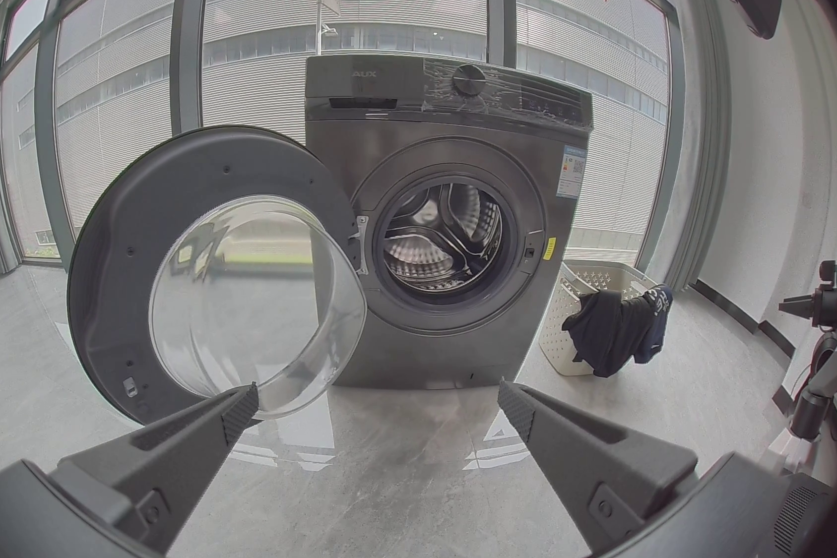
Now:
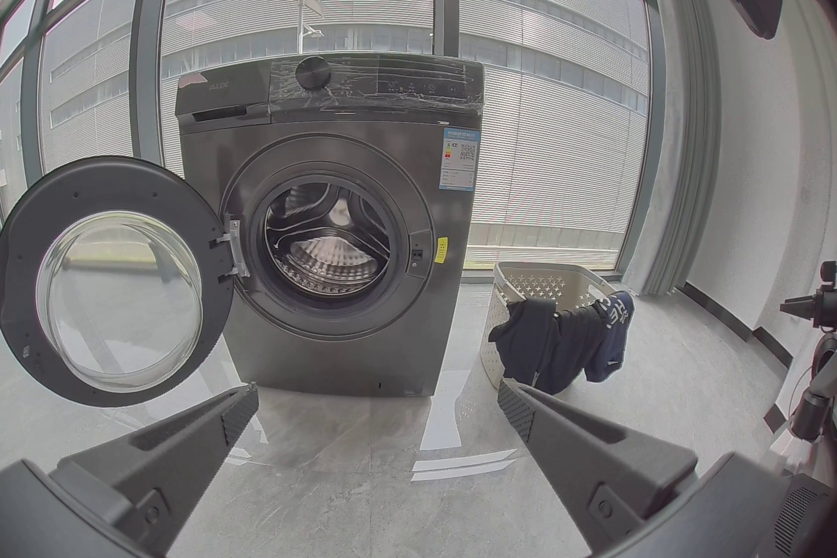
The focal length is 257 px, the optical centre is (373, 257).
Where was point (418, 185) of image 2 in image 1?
[540, 191]
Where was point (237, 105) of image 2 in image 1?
[387, 97]
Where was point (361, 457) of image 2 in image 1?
[464, 445]
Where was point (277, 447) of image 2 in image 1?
[381, 446]
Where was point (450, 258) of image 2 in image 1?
[554, 256]
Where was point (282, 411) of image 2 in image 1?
[375, 410]
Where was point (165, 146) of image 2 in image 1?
hidden
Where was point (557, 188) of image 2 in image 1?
[589, 192]
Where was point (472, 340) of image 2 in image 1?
hidden
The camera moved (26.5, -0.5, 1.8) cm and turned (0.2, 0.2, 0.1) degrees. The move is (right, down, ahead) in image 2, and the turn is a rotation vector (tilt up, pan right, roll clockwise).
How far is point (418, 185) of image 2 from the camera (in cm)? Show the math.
Match in image 1: (540, 191)
Lens distortion: too large to triangulate
Depth by eye ≈ 45.4 cm
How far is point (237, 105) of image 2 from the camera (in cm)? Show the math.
Match in image 1: (387, 97)
Lens distortion: too large to triangulate
Depth by eye ≈ 38.5 cm
